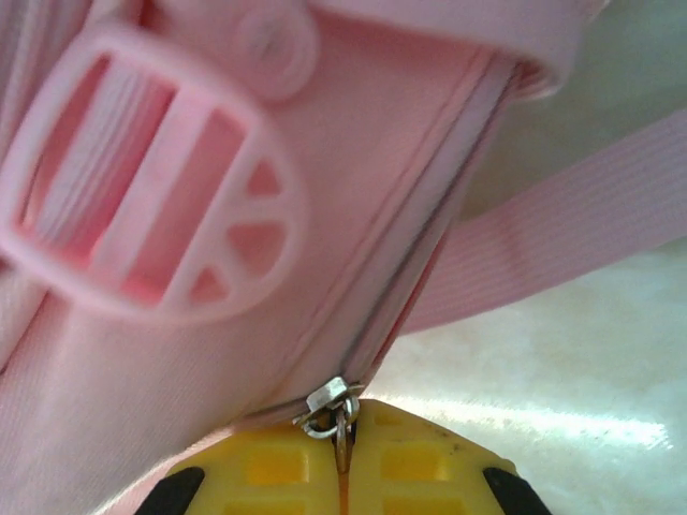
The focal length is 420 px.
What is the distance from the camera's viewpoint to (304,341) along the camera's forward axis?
0.079 metres

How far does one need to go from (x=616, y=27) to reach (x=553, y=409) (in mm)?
106

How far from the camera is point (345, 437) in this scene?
7.3 cm

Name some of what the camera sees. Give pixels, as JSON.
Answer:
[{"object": "pink strap", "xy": [558, 230]}]

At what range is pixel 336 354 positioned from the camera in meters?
0.082

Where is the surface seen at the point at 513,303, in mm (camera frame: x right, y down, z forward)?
(51, 12, 127)

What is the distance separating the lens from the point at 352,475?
0.201ft

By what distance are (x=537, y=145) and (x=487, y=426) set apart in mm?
92

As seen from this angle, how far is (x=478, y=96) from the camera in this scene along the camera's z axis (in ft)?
0.251

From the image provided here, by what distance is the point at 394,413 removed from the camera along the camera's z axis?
0.271ft

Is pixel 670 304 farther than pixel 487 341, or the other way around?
pixel 487 341

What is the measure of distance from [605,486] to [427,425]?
3.60 inches

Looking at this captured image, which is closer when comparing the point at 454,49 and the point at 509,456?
the point at 454,49

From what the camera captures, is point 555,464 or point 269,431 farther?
point 555,464

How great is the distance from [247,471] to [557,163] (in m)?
0.105

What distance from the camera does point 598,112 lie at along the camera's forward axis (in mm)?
106

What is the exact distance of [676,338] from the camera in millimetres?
109

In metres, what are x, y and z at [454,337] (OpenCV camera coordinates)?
(0.037, 0.025, 0.140)
